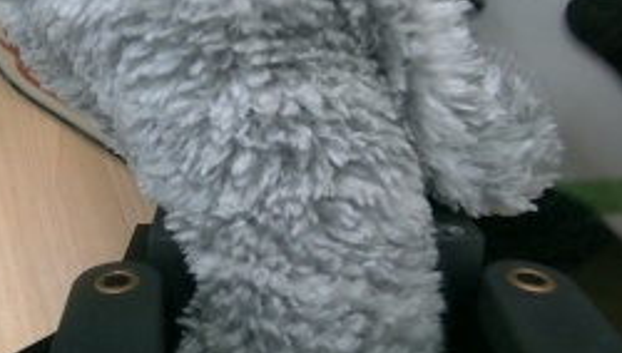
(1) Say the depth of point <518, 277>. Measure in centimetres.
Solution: The camera sees point <518, 277> at a depth of 7.9 centimetres.
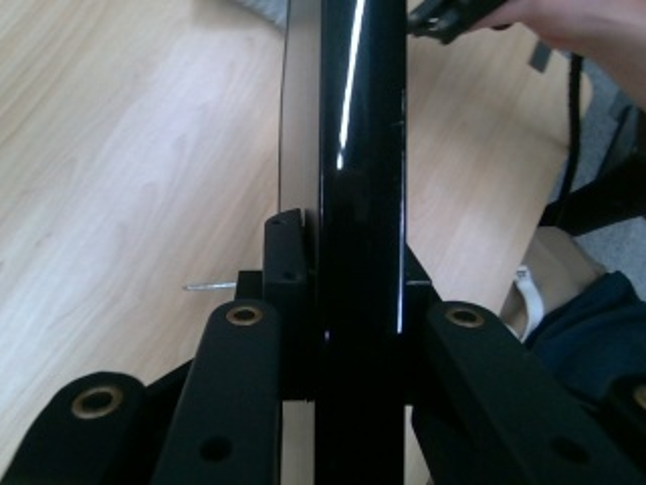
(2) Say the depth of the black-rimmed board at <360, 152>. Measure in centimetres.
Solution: The camera sees the black-rimmed board at <360, 152> at a depth of 7.7 centimetres.
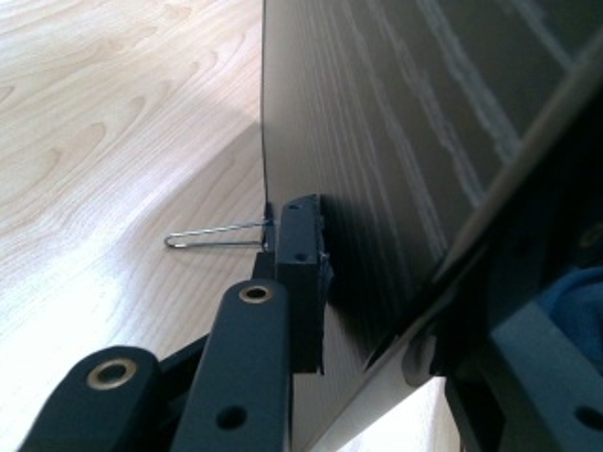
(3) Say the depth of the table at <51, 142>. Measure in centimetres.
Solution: The camera sees the table at <51, 142> at a depth of 28.9 centimetres.
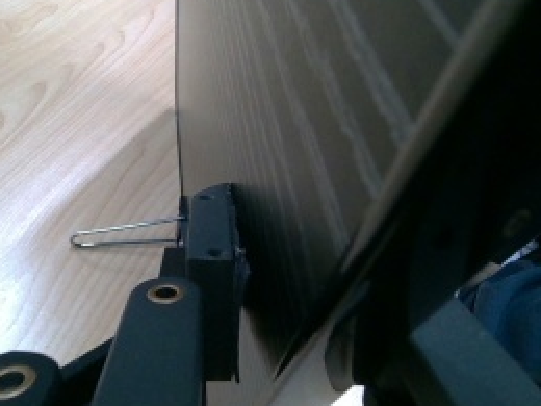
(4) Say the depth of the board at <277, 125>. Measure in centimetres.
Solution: The camera sees the board at <277, 125> at a depth of 8.6 centimetres.
